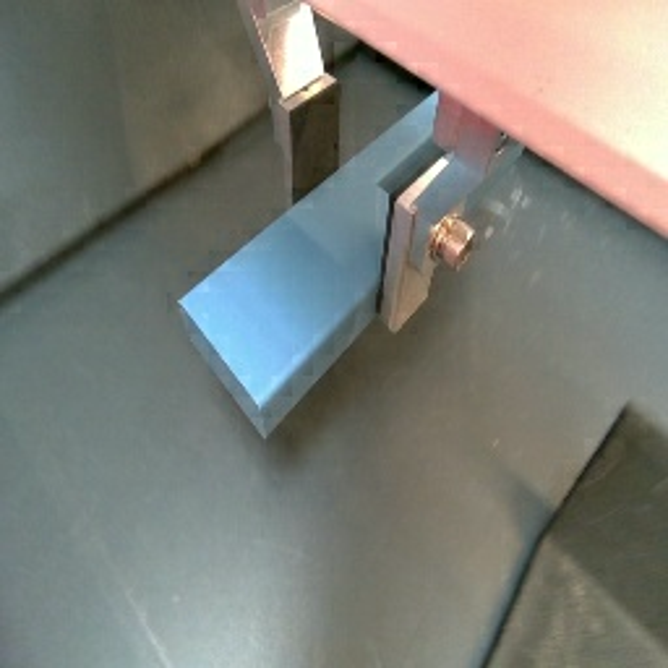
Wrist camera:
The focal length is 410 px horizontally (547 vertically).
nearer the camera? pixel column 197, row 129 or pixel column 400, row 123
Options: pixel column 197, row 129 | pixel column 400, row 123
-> pixel column 400, row 123
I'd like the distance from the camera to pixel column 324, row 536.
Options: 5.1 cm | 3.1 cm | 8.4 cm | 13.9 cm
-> 13.9 cm
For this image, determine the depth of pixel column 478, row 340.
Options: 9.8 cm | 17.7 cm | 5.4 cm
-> 17.7 cm
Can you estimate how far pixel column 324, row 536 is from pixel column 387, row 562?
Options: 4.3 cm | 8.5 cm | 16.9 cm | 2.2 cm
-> 2.2 cm
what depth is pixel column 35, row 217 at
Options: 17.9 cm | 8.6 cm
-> 17.9 cm
